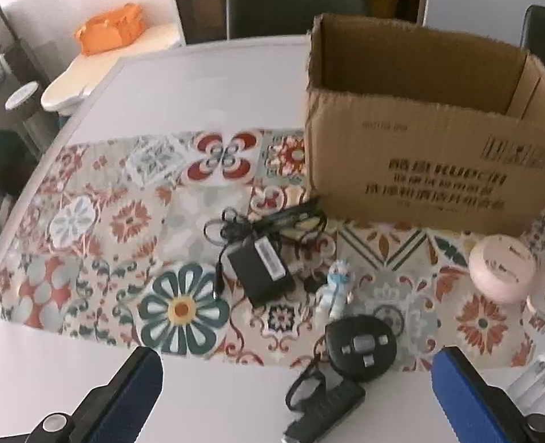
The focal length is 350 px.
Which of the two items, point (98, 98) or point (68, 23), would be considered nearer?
point (98, 98)

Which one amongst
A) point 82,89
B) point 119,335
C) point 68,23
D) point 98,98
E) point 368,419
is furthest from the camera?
point 68,23

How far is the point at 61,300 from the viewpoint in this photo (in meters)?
0.33

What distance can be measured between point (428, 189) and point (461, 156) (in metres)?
0.05

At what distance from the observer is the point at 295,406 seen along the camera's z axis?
231mm

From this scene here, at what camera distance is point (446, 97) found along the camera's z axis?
0.35 m

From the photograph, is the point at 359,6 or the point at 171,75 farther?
the point at 359,6

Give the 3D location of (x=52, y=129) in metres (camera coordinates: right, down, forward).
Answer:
(-1.019, -0.446, 1.358)

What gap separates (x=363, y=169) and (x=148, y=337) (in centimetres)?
24.0

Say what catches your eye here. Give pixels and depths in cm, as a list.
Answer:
- round black plug adapter (360, 345): 24.5 cm
- black ribbed gadget (323, 414): 21.9 cm
- small figurine (337, 288): 28.3 cm

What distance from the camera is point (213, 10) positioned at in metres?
1.13

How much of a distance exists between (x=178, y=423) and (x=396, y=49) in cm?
40.7

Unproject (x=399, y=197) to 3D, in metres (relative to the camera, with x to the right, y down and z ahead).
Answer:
(0.113, -0.023, 0.300)

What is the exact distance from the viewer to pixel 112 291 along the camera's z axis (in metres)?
0.33

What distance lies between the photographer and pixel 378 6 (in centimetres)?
105.3

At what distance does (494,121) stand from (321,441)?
0.27m

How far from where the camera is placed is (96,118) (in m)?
0.53

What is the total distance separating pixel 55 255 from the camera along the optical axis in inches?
14.40
